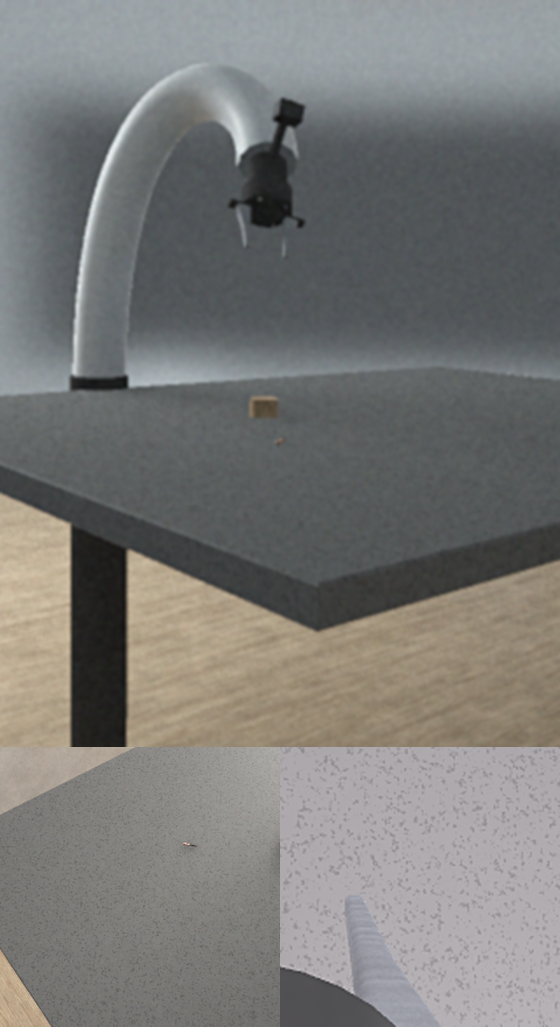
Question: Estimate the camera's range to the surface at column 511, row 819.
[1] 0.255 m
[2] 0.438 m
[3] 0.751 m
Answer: [2]

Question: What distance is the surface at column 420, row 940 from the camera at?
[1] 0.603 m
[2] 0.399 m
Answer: [2]

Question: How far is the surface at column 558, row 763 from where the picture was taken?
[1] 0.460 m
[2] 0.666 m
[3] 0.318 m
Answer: [1]

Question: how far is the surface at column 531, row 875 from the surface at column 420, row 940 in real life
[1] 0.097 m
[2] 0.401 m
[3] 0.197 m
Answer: [1]

